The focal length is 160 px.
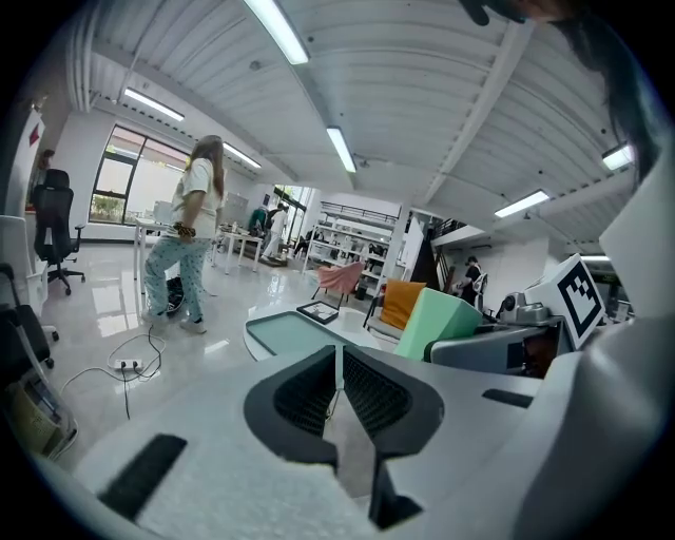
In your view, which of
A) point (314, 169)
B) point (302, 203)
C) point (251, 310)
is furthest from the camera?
point (302, 203)

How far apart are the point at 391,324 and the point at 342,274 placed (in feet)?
4.415

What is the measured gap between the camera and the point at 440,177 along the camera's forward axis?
228.7 centimetres

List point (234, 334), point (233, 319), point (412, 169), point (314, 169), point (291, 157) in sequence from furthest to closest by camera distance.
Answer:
point (314, 169) → point (291, 157) → point (412, 169) → point (233, 319) → point (234, 334)

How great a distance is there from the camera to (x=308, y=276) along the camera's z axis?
395.7 centimetres

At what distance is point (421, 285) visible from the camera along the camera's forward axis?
1.416 metres

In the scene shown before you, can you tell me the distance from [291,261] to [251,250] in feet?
4.059

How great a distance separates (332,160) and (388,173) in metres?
1.250

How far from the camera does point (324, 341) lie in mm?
507

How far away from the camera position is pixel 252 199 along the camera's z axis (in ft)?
16.197

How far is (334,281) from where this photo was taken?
103.38 inches

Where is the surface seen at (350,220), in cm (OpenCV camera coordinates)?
(34.4, -121.0, 391.3)

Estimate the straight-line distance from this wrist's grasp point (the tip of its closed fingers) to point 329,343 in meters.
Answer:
0.436

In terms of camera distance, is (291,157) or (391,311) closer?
(391,311)

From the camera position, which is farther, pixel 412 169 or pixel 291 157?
pixel 291 157

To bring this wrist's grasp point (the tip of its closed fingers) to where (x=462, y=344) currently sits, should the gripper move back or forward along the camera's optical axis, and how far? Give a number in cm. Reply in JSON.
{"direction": "back", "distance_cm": 1.8}

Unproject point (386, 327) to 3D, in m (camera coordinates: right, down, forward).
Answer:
(0.440, 0.522, 1.338)

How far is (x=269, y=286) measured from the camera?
8.912 feet

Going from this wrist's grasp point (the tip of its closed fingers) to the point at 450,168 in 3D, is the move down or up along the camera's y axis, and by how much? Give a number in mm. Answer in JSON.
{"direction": "up", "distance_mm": 1594}

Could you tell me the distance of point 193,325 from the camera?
107.4 cm

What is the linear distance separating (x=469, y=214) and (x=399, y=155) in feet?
8.635

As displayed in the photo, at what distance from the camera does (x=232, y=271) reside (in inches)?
110.89

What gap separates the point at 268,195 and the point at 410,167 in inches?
175.91

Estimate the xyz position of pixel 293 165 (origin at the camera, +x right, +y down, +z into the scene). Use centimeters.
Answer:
(-114.1, -274.6, 370.4)

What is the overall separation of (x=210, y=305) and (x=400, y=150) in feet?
11.540

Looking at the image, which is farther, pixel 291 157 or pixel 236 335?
pixel 291 157

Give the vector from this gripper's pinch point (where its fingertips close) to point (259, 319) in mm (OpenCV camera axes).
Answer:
(-268, 116, 386)
